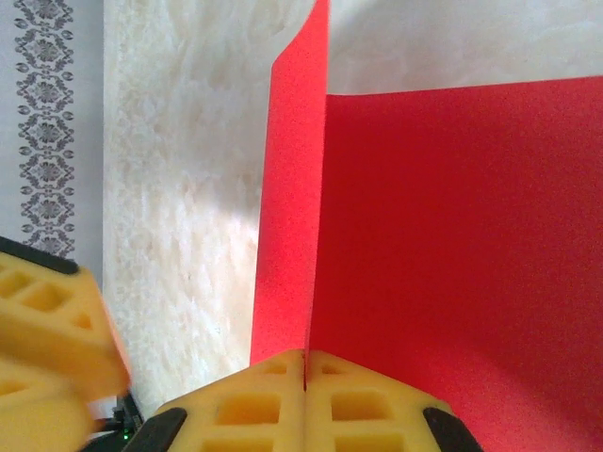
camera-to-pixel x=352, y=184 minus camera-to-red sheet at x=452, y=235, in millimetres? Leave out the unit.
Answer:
26
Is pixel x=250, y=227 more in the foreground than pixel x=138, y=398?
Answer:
yes
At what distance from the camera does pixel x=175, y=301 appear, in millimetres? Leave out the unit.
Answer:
307
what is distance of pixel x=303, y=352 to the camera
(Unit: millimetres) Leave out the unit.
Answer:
87
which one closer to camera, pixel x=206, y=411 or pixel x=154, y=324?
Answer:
pixel x=206, y=411
